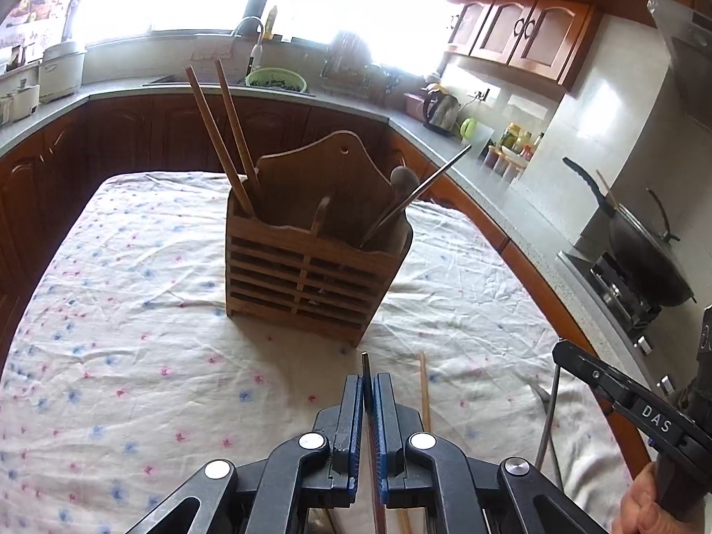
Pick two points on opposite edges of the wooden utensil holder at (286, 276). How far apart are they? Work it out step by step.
Actual size ~ 14.5 cm
Edges: (225, 258), (391, 282)
Size in the image = sqrt((391 - 225)**2 + (282 - 258)**2) = 168 px
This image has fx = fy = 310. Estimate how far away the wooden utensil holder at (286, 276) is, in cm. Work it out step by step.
Distance = focal length * actual size / size in the image = 310 * 14.5 / 168 = 26.8 cm
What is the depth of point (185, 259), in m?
0.318
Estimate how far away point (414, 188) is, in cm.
26.6
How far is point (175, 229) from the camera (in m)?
0.346
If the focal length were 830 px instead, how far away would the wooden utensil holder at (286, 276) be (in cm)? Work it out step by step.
Distance = focal length * actual size / size in the image = 830 * 14.5 / 168 = 71.6 cm
